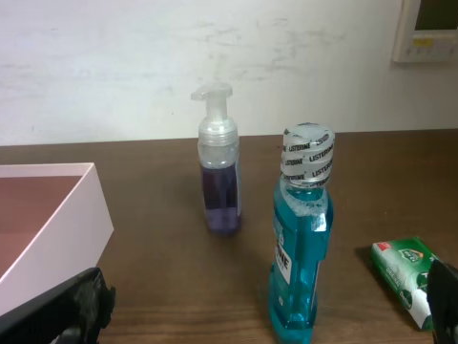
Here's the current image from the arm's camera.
The green packet sits, compared with the blue mouthwash bottle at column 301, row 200, to the right in the photo.
The way the blue mouthwash bottle must go, vertically in the frame, to land at the green packet is down.
toward the green packet, the camera-relative depth direction for the blue mouthwash bottle: farther
